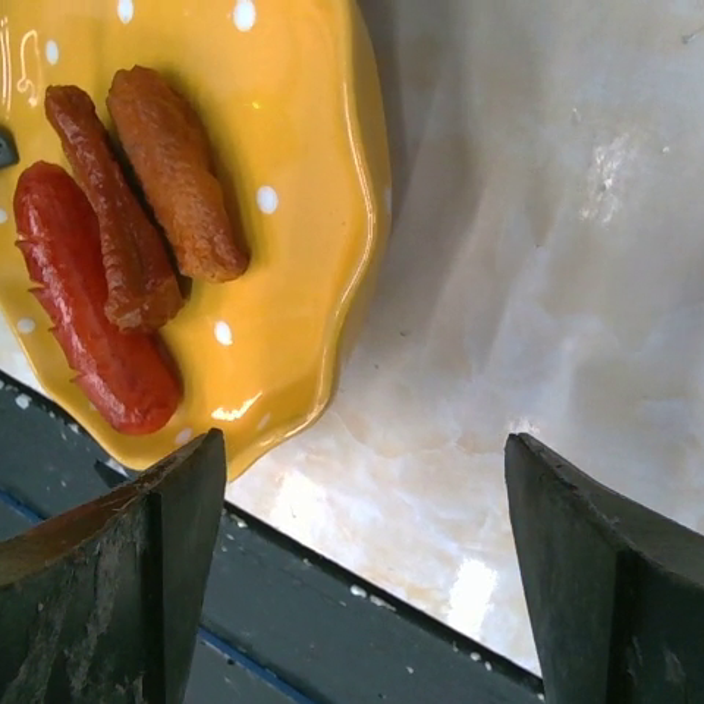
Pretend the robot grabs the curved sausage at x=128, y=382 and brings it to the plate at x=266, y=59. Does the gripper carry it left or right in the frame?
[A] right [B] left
A
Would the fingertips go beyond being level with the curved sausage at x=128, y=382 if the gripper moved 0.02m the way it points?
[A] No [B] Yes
A
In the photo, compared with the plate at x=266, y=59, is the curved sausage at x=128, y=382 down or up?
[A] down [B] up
A
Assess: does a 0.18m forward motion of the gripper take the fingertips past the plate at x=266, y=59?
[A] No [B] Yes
B
